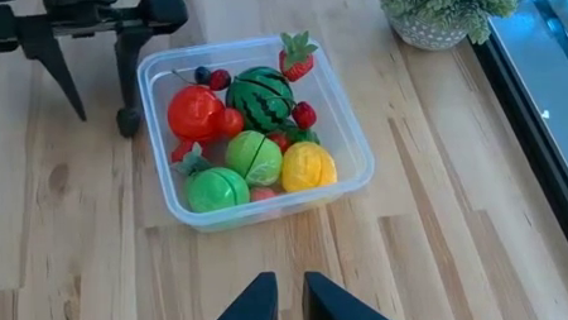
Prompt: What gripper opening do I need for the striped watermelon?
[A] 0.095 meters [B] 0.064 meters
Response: B

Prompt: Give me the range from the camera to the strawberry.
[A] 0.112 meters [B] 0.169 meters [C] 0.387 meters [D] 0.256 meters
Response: C

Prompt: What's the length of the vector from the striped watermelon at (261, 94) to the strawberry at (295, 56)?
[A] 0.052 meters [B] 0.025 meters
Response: A

